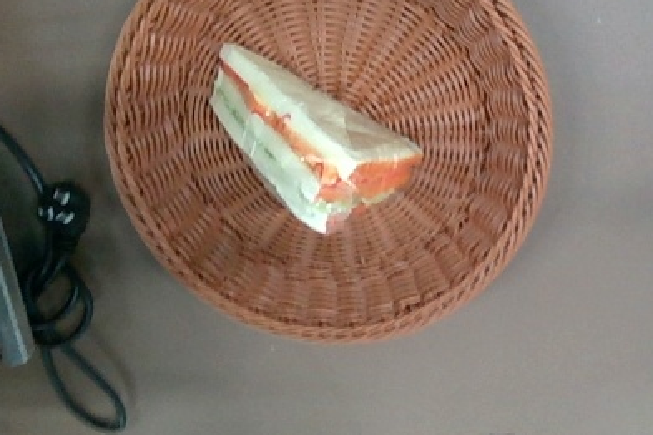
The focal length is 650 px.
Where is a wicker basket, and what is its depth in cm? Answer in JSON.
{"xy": [454, 58], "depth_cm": 44.8}
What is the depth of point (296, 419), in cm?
56.4
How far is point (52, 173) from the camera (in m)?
0.493
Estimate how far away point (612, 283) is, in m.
0.515
